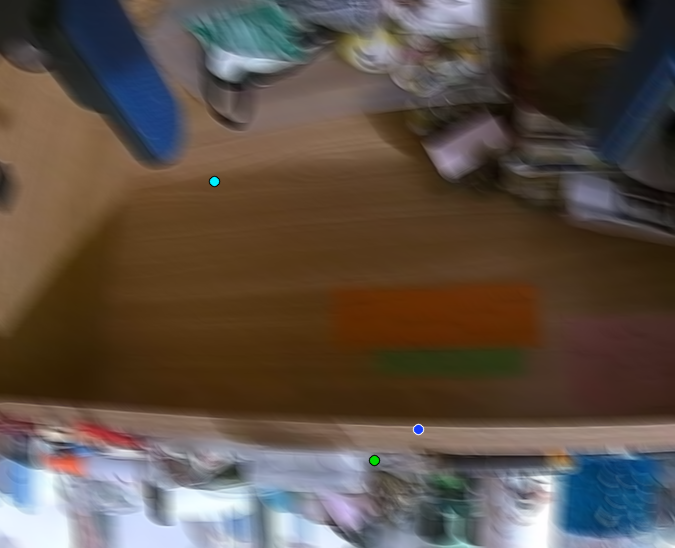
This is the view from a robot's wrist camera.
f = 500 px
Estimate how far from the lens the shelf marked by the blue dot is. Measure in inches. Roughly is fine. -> about 10 in
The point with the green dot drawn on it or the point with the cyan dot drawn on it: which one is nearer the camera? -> the point with the green dot drawn on it
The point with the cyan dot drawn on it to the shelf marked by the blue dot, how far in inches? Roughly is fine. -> about 18 in
